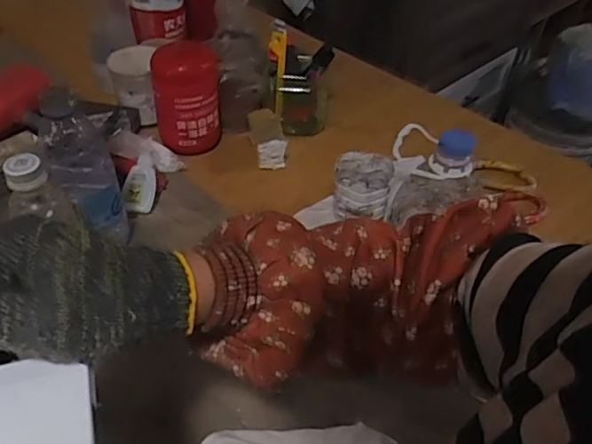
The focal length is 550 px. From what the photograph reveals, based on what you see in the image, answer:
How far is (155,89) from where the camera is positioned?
70.9 centimetres

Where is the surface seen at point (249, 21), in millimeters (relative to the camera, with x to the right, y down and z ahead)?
(-80, -344, 944)

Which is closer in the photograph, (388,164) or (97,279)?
(97,279)

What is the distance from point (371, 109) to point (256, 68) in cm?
20.8

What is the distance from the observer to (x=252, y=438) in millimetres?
423

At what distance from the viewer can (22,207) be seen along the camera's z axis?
46.8cm

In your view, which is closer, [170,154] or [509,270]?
[509,270]

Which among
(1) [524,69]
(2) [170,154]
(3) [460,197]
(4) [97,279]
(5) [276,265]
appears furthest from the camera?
(1) [524,69]

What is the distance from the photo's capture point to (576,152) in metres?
1.88

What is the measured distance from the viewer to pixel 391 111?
2.993 feet

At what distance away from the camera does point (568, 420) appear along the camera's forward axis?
0.23 meters

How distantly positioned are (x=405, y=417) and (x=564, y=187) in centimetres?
45.0

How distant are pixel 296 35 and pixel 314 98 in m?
0.34

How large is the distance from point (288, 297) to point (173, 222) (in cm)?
38.9

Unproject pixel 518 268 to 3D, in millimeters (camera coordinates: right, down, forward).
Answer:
(116, 24, 294)

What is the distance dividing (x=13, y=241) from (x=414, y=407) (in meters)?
0.36

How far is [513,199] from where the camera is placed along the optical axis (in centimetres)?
72.8

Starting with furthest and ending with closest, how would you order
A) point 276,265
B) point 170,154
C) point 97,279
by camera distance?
point 170,154 → point 276,265 → point 97,279

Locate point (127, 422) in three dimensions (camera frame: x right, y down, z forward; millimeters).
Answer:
(-138, 164, 444)

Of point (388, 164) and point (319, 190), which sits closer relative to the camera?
point (388, 164)

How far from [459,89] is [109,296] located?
6.052 feet

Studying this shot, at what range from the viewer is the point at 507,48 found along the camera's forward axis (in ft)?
6.78

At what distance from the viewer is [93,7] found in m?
0.83
